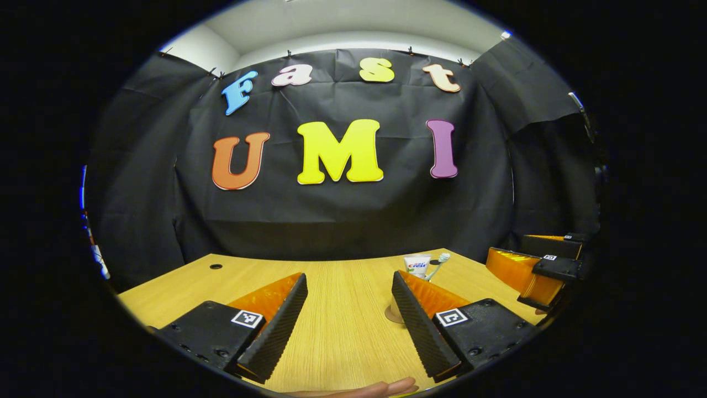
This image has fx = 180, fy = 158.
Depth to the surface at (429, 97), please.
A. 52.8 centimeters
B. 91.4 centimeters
A.
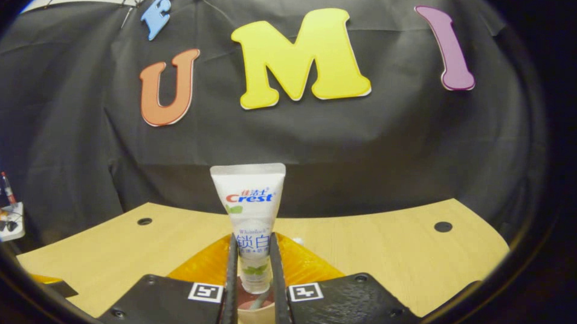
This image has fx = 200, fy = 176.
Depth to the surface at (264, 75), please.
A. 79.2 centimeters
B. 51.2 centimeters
B.
